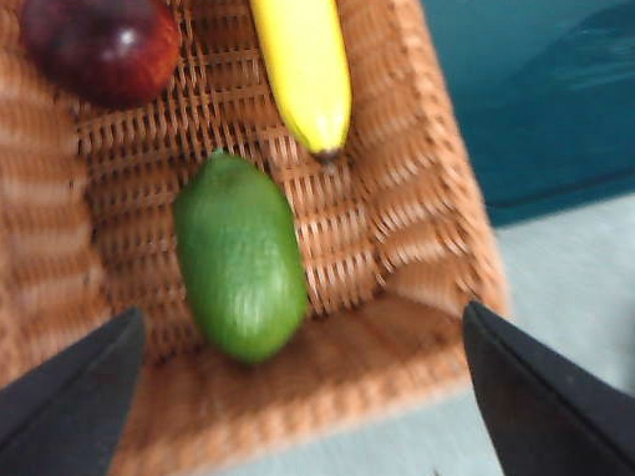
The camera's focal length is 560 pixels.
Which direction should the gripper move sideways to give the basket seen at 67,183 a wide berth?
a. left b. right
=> b.
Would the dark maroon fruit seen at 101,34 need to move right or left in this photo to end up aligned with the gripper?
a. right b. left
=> a.
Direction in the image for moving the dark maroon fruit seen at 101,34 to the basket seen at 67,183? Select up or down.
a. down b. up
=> a.
